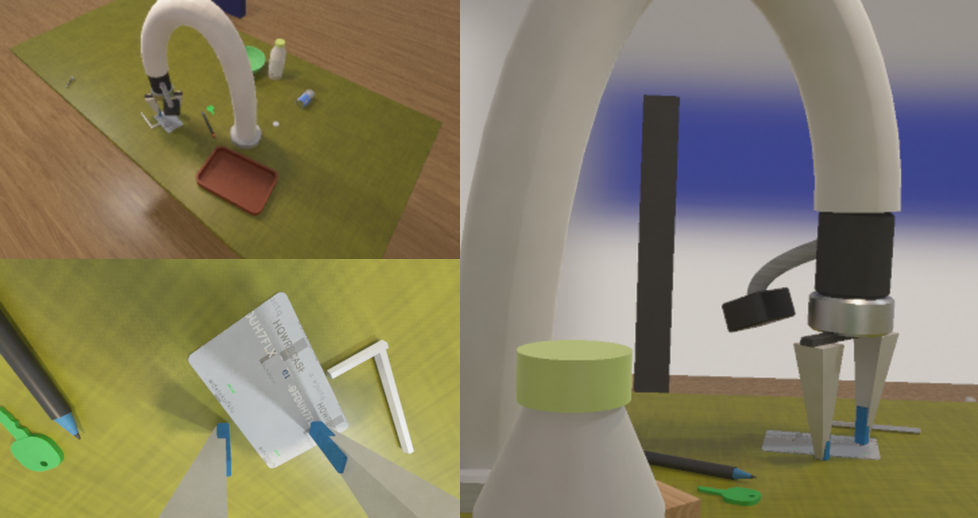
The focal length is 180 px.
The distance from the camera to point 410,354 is 9.2 centimetres.
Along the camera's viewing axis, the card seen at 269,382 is 9.2 centimetres out.
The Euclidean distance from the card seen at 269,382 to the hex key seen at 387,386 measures 6.2 centimetres.
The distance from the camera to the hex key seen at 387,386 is 9.3 centimetres.
